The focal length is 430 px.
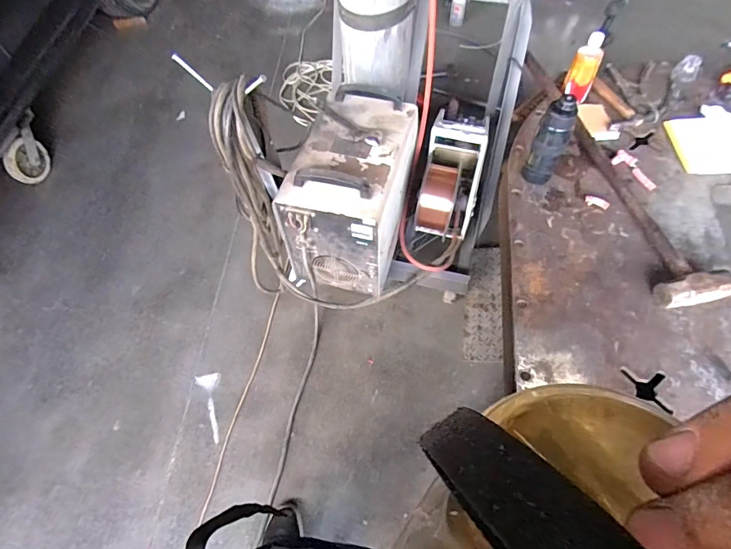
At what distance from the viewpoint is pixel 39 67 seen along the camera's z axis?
2.031m

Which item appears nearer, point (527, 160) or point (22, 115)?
point (527, 160)

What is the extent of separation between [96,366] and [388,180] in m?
1.259

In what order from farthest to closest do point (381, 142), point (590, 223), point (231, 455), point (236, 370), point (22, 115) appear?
point (22, 115) > point (236, 370) > point (231, 455) > point (381, 142) > point (590, 223)

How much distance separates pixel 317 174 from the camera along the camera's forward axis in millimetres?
1102

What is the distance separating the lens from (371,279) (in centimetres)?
131.6

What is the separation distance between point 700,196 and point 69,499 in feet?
6.604

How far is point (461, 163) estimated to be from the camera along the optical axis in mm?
1394

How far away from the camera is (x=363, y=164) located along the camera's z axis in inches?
45.96

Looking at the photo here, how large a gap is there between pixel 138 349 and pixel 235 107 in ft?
3.528

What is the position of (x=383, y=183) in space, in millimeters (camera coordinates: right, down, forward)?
(48, -241, 1130)

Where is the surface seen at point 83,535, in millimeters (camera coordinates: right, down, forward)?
(-834, 772, 1265)

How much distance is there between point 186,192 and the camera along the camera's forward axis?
6.109 ft

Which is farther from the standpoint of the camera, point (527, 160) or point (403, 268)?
point (403, 268)

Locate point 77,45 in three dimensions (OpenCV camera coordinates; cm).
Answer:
(-151.0, -119.8, 224.3)

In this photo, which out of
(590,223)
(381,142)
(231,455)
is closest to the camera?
(590,223)

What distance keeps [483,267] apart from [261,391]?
925 mm

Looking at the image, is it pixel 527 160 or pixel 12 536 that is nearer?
pixel 527 160

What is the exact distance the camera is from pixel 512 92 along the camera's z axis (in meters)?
1.375

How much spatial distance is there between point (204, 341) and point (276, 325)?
0.260 meters

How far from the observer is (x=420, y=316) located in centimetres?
157.0

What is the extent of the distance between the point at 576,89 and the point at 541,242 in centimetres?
53.1

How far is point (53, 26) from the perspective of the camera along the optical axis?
2144 mm
